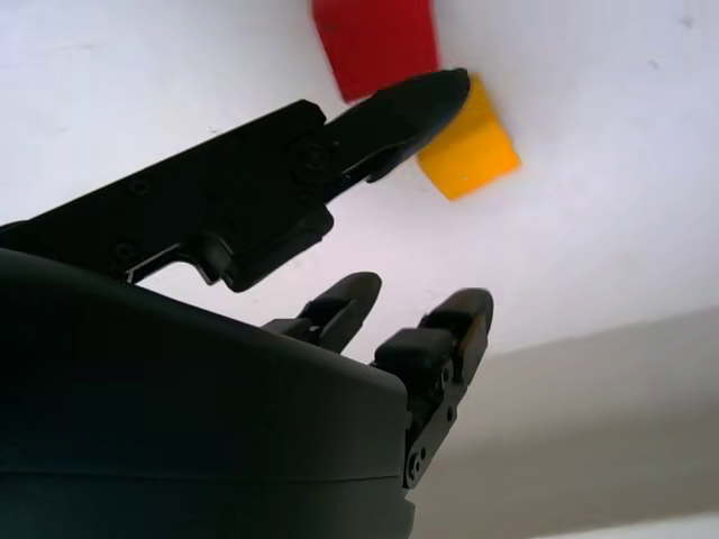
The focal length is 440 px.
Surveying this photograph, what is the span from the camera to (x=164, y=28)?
218 mm

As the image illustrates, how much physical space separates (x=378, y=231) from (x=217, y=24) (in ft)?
0.679

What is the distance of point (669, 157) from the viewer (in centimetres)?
35.1

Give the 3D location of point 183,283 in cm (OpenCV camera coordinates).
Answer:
(-17.2, 1.2, 40.9)

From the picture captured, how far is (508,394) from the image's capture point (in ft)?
2.327

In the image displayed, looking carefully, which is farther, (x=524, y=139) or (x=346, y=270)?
(x=346, y=270)

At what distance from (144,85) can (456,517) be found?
74.6cm

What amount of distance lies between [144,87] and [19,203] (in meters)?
0.144

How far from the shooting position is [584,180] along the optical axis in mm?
362

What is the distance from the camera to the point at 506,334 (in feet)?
2.071

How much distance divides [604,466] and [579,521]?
0.301 feet

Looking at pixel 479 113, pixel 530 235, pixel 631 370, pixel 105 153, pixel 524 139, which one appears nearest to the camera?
pixel 479 113

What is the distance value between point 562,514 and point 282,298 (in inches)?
22.41

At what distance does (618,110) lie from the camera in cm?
30.2

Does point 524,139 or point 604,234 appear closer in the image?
point 524,139

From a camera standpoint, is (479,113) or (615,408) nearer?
(479,113)

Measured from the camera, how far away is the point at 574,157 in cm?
33.7

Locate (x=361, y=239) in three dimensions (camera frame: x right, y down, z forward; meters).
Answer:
(-0.007, -0.028, 0.393)

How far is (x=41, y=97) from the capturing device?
0.789 ft

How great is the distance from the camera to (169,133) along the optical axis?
0.269 metres

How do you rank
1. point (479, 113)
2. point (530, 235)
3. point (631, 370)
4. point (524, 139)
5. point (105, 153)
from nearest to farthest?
1. point (479, 113)
2. point (105, 153)
3. point (524, 139)
4. point (530, 235)
5. point (631, 370)

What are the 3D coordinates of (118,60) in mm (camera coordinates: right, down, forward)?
(-131, -110, 228)

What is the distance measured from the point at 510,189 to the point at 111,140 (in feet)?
0.945
